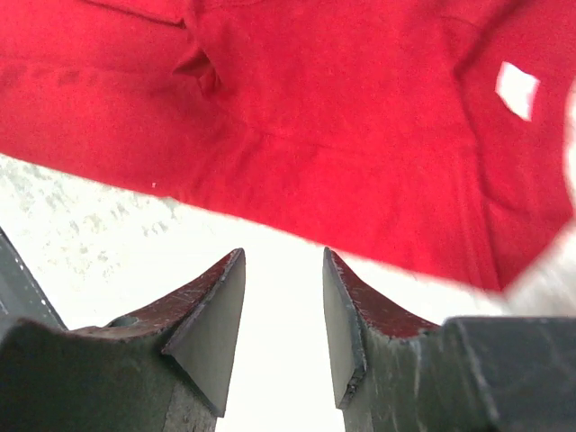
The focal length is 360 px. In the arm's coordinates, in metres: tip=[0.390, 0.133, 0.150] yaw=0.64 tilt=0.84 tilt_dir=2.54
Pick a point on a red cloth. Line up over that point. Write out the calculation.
Red cloth: pixel (346, 125)
Where the gripper would land: (348, 223)
Offset right in the image ~ -0.001 m
Offset up in the image ~ 0.073 m
Image right, in the arm's axes = (cos(yaw), sin(yaw)) = (cos(0.64), sin(0.64)) = (0.802, 0.597)
Image up, in the arm's axes = (-sin(yaw), cos(yaw)) = (-0.597, 0.802)
Move = offset right * image right + offset up * image up = -0.001 * (0.802, 0.597) + 0.073 * (-0.597, 0.802) = (-0.044, 0.058) m
Target = tip + move = (0.390, 0.133) + (-0.044, 0.058) = (0.346, 0.191) m
Distance to move = sqrt((-0.044)**2 + 0.058**2) = 0.073 m
Lined up before the move (within 0.02 m)? 0.073 >= 0.02, so no
